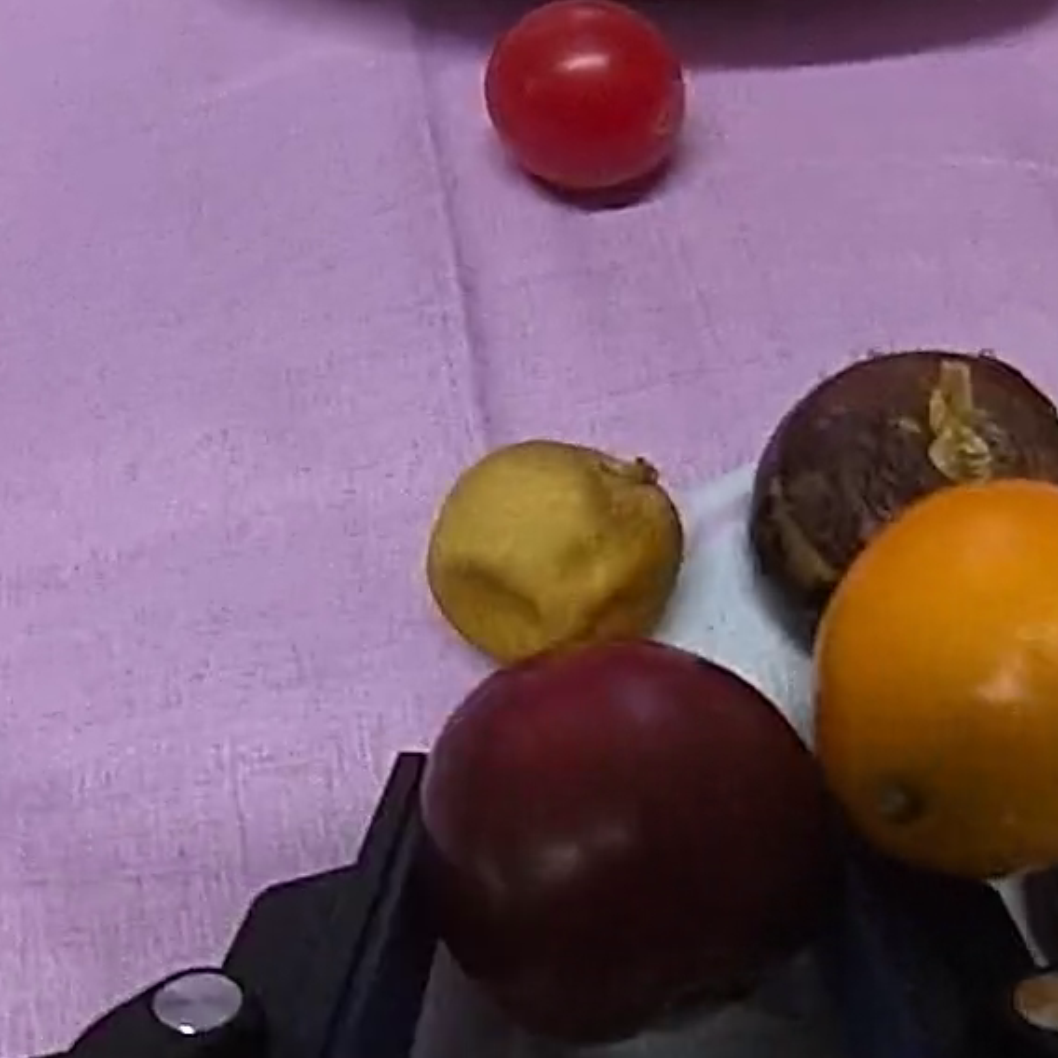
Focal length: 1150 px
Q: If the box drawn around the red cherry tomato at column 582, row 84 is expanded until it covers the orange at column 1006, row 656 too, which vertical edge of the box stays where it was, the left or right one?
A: left
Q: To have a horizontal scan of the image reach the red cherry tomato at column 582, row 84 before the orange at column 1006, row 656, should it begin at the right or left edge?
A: left
